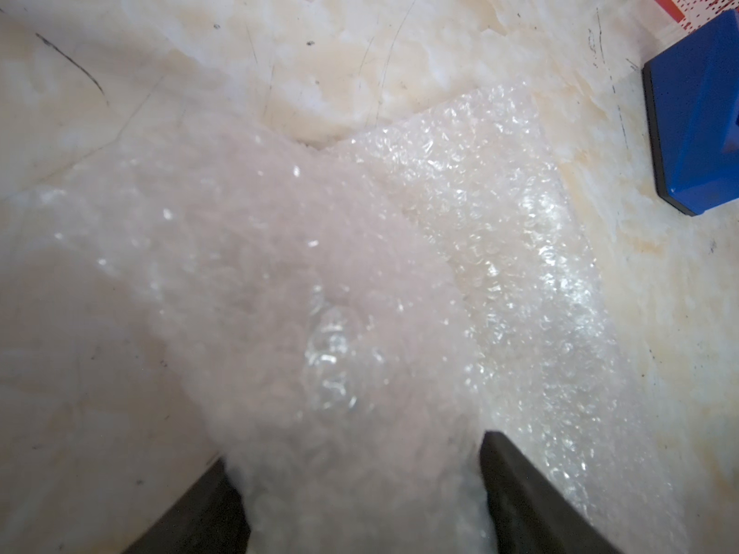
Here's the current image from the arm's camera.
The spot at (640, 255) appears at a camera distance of 25.2 centimetres.
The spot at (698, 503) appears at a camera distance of 22.4 centimetres.
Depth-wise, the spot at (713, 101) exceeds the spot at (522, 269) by 9.1 centimetres.
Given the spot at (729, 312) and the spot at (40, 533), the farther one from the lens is the spot at (729, 312).
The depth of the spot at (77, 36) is 10.5 centimetres.
